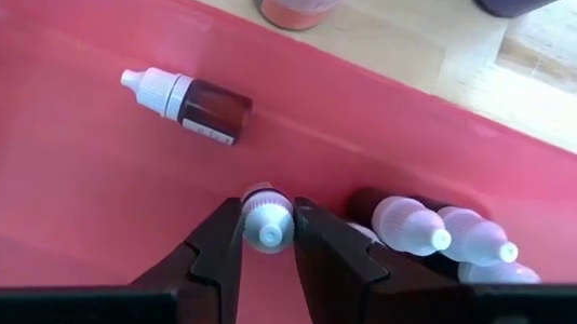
Query: From the camera's view, compared with the stray bottle at column 211, row 110, is the white-capped bottle at column 482, row 246 right or left?
Result: Right.
Query: Within the camera frame, is the white-capped bottle at column 482, row 246 situated up or down from the stray bottle at column 211, row 110?
Result: Down.
Query: Along the gripper's pointing axis, does a displacement of 1 cm leave the fingertips short of the plane level with the stray bottle at column 211, row 110? (yes/no)
Result: Yes.
